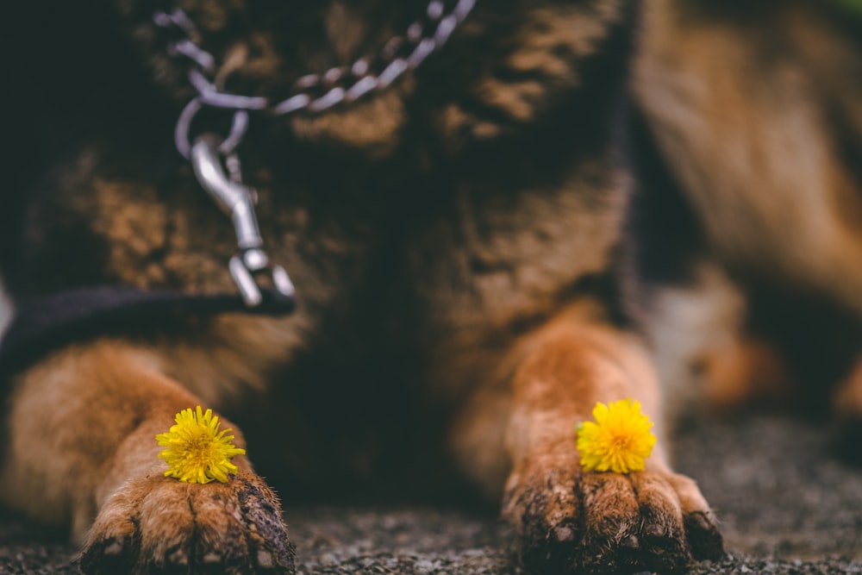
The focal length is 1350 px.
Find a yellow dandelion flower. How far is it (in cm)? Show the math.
Pixel: (197, 448)
Edges: (171, 428), (234, 472)
Size in the image = √((234 − 171)² + (472 − 428)²) = 77 px
Actual size ≈ 2.9 cm
Depth = focal length × actual size ÷ size in the image = 1350 × 2.9 ÷ 77 = 50.8 cm
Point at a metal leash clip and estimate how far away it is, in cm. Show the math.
Pixel: (240, 218)
Edges: (203, 135), (276, 294)
Size in the image = √((276 − 203)² + (294 − 135)²) = 175 px
Actual size ≈ 7.7 cm
Depth = focal length × actual size ÷ size in the image = 1350 × 7.7 ÷ 175 = 59.4 cm
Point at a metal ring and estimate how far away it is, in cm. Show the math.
Pixel: (186, 127)
Edges: (179, 153), (194, 97)
Size in the image = √((194 − 179)² + (153 − 97)²) = 58 px
Actual size ≈ 2.6 cm
Depth = focal length × actual size ÷ size in the image = 1350 × 2.6 ÷ 58 = 60.5 cm
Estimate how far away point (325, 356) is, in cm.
67.0
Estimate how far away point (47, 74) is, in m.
0.651
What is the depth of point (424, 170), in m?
0.666
